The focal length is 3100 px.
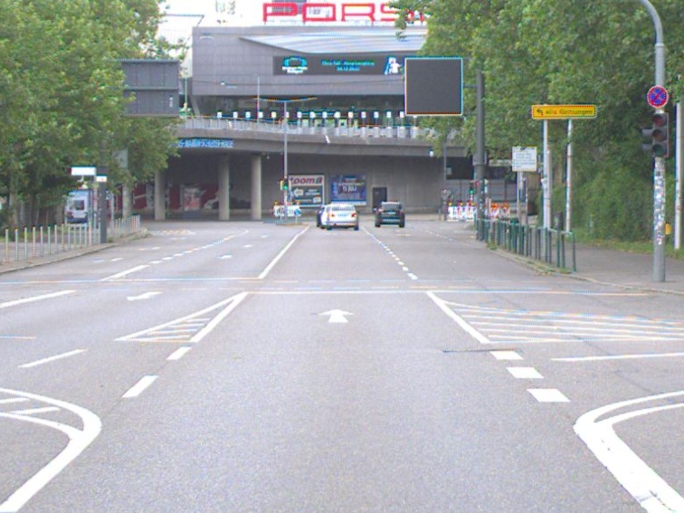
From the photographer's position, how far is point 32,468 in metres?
17.5

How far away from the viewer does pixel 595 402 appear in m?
23.4

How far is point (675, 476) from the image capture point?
17.2 m

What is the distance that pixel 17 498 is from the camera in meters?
15.8

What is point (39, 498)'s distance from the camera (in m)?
15.7

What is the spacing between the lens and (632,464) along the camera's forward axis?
17892 mm

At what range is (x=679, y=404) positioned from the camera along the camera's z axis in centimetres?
2320

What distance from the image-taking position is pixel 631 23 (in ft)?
246

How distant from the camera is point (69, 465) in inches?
689
